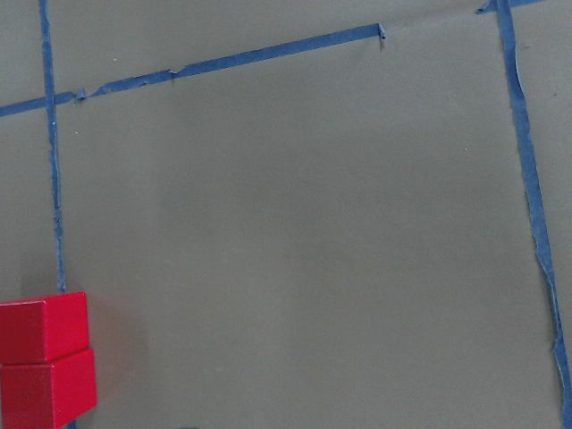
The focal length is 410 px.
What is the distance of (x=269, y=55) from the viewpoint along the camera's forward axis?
348mm

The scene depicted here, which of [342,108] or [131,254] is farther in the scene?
[131,254]

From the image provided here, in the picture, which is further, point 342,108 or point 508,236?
point 342,108

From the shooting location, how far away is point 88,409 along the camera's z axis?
1.193 feet

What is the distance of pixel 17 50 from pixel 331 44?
1.009 ft

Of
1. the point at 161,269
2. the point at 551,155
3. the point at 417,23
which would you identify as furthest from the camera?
the point at 161,269

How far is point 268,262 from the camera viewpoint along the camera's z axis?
33.9cm

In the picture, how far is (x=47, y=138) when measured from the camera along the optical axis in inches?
15.33

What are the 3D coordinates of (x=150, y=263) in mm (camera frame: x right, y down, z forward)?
(-119, 44, 360)

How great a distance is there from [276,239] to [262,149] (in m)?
0.076

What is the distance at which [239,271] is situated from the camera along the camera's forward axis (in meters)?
0.343

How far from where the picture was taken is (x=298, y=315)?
0.331 m

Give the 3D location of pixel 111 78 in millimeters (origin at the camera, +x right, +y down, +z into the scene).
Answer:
(-161, -124, 379)

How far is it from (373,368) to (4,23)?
472mm

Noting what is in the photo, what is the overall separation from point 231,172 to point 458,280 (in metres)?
0.198

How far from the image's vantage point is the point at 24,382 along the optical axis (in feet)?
1.047

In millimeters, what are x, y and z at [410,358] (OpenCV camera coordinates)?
(93, 110, 311)

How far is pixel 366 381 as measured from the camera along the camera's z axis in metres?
0.317

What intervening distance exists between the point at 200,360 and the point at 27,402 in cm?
13.4

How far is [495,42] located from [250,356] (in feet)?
1.016

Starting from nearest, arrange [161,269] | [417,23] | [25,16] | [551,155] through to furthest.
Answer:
[551,155]
[417,23]
[161,269]
[25,16]

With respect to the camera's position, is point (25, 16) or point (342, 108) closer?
point (342, 108)

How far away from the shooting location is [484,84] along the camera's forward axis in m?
0.311
